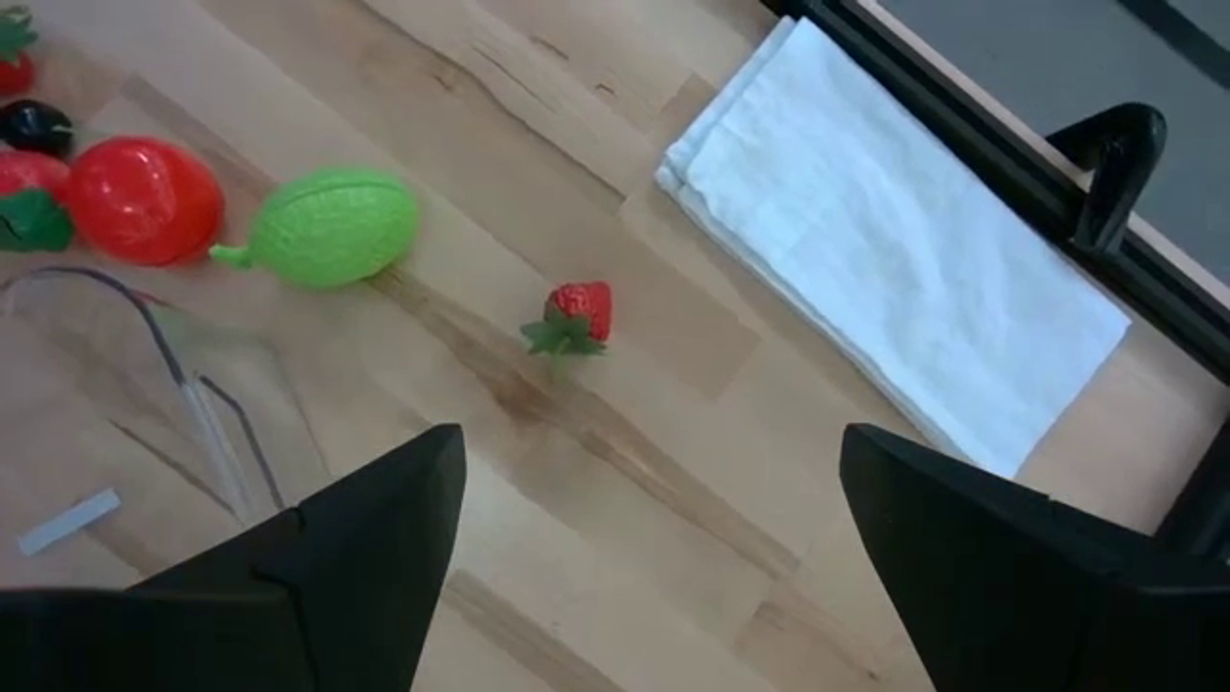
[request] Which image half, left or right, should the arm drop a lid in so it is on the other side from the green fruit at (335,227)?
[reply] right
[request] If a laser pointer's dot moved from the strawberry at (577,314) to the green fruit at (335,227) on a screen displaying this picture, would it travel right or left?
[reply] left
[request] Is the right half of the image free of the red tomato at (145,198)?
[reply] yes
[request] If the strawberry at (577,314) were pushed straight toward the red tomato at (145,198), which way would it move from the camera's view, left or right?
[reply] left
